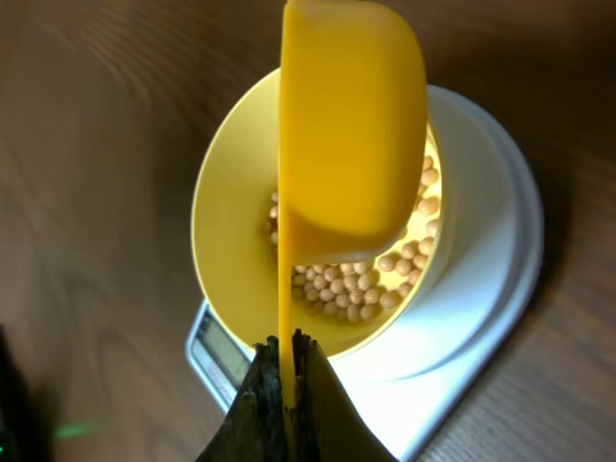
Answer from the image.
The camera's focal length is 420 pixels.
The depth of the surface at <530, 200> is 0.17 meters.
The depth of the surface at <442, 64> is 0.22 meters.
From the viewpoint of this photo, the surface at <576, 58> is 0.19 meters away.
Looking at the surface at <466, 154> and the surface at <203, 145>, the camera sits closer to the surface at <466, 154>.
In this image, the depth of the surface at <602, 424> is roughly 0.17 meters.
